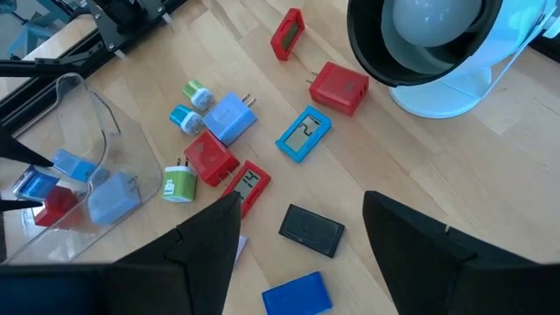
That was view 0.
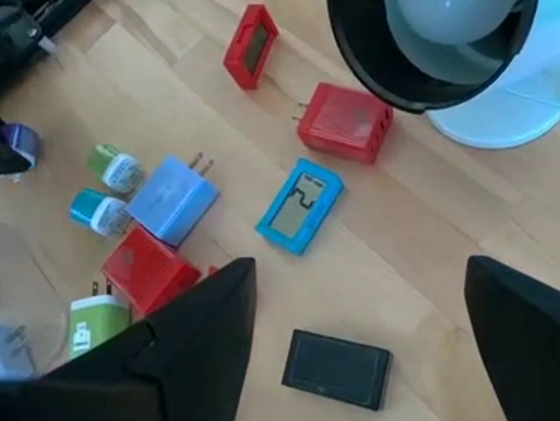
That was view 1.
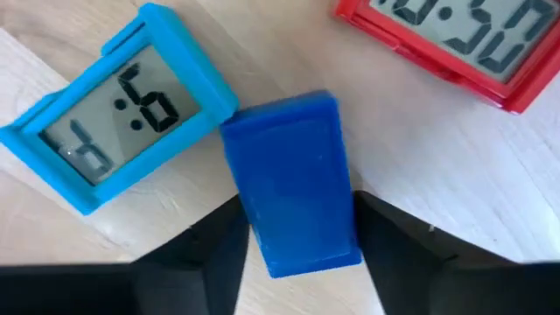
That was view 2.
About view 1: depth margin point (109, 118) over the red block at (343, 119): 12.4 centimetres.
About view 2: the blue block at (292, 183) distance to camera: 9.0 centimetres.
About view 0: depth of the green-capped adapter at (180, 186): 34.4 centimetres.
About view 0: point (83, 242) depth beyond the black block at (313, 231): 9.6 centimetres.
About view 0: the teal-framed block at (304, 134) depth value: 33.9 centimetres.
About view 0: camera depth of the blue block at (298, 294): 27.6 centimetres.
